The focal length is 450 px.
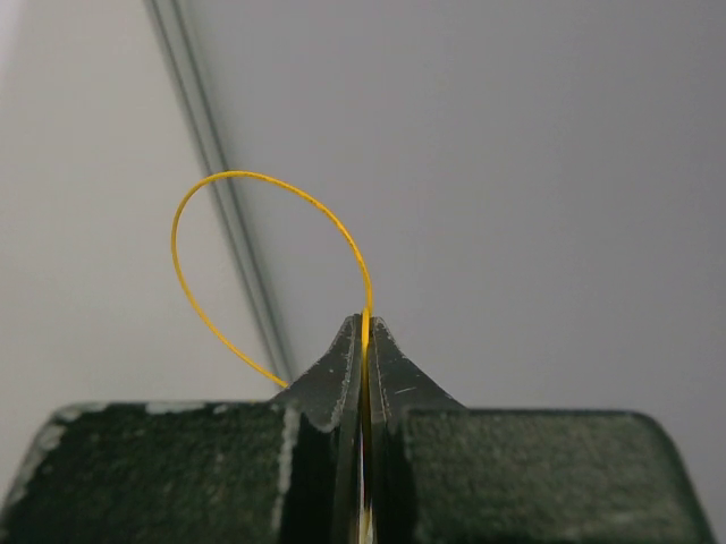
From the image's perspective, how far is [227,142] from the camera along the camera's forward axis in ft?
1.67

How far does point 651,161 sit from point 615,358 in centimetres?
16.7

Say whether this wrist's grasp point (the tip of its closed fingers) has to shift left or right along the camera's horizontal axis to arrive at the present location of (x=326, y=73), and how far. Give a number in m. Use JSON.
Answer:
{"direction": "left", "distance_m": 0.037}

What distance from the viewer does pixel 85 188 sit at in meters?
0.42

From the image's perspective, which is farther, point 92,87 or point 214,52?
point 214,52

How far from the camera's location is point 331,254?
50.9 cm

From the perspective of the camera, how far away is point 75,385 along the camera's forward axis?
46.2 cm

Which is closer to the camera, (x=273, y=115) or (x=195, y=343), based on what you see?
(x=273, y=115)

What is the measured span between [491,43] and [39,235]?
16.65 inches

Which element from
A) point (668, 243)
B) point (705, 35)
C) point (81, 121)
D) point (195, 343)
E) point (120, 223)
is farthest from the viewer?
point (195, 343)

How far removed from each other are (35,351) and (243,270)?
23.4cm

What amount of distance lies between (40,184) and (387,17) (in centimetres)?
33.9

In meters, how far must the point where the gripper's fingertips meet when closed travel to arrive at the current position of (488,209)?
0.26

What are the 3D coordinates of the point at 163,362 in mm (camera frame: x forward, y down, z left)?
(532, 105, 246)

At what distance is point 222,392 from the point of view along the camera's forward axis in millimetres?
612

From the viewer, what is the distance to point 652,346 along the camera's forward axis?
1.147 ft

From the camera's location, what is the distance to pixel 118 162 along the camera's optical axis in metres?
0.44

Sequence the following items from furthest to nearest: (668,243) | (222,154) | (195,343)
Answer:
1. (195,343)
2. (222,154)
3. (668,243)

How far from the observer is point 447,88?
34.8 cm

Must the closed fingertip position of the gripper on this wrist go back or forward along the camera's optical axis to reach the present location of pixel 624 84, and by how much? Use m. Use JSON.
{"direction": "forward", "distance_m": 0.135}

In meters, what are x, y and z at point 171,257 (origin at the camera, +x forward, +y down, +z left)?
(0.506, -0.020, 0.225)

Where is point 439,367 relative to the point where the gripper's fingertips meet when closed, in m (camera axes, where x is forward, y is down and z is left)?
(0.334, 0.084, -0.079)

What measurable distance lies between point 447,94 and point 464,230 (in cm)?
11.4

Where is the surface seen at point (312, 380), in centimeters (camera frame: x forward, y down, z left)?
(8.9, 2.1, 1.1)

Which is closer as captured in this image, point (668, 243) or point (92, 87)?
point (668, 243)

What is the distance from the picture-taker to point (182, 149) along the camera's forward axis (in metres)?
0.49

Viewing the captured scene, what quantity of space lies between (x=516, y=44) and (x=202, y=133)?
340 millimetres
